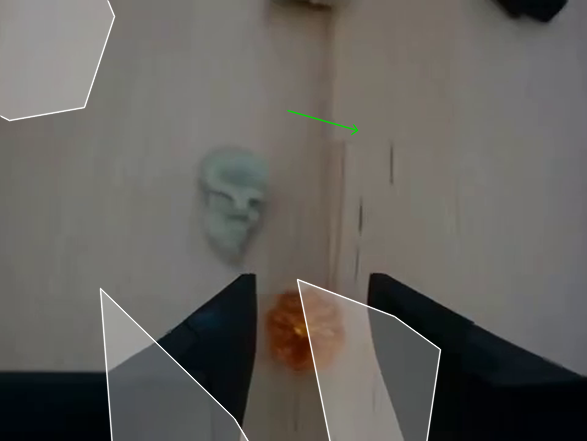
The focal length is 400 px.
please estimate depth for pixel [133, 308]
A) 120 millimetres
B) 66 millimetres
A
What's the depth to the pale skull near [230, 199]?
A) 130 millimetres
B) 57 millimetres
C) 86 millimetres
A
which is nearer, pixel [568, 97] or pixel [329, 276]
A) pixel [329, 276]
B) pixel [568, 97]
A
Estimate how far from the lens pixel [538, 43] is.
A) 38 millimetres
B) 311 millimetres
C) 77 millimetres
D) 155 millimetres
D
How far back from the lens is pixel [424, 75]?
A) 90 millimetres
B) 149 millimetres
B
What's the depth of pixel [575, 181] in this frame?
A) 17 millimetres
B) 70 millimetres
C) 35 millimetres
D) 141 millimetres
D
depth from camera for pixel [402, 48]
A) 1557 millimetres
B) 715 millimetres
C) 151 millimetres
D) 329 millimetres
C
